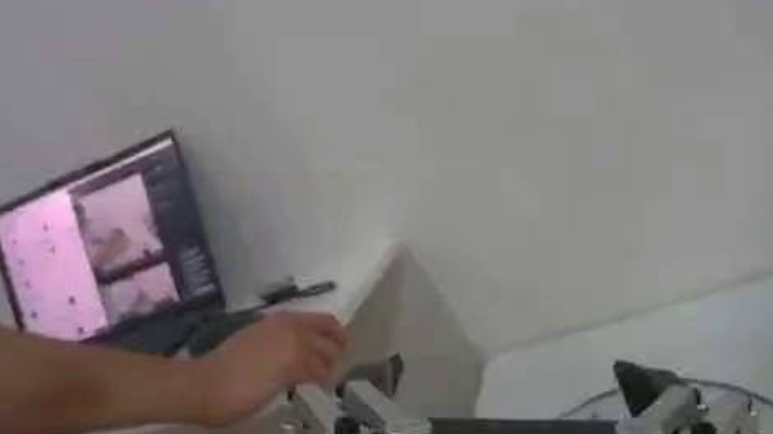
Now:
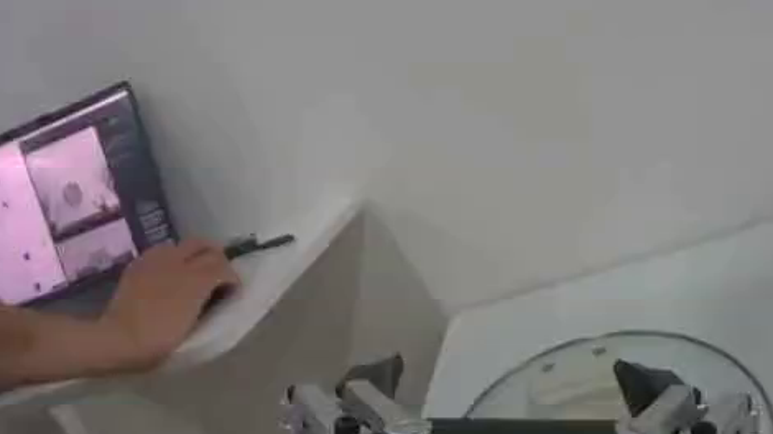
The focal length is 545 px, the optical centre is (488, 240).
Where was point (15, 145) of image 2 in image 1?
[63, 192]
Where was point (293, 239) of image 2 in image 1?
[334, 286]
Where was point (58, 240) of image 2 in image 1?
[102, 285]
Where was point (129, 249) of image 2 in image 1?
[170, 292]
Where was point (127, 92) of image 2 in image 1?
[172, 141]
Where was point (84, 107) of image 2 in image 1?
[130, 156]
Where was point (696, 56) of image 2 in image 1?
[734, 99]
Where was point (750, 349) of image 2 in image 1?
out of view
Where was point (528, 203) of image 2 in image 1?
[565, 245]
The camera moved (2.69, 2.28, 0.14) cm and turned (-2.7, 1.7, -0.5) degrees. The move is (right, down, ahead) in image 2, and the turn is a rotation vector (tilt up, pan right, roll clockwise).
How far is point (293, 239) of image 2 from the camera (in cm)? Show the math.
In image 1: (334, 286)
Lens distortion: small
With the camera's turn undone = (334, 286) rotated by (2.7, -1.7, 0.5) degrees = (317, 259)
Disparity in x = 317 - 293 = 24 px
Pixels from centre = 317 - 488 = -171 px
Depth = (focal length · move right - pixels from centre · move ahead) / disparity = (545 · 2.69 - (-171) · 0.14) / 24 = (1466.05 - (-23.94)) / 24 = 1489.99 / 24 = 62.1 cm
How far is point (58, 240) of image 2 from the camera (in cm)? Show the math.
In image 1: (102, 285)
Lens distortion: small
With the camera's turn undone = (102, 285) rotated by (2.7, -1.7, 0.5) degrees = (78, 256)
Disparity in x = 78 - 58 = 20 px
Pixels from centre = 78 - 488 = -410 px
Depth = (focal length · move right - pixels from centre · move ahead) / disparity = (545 · 2.69 - (-410) · 0.14) / 20 = (1466.05 - (-57.4)) / 20 = 1523.45 / 20 = 76.2 cm
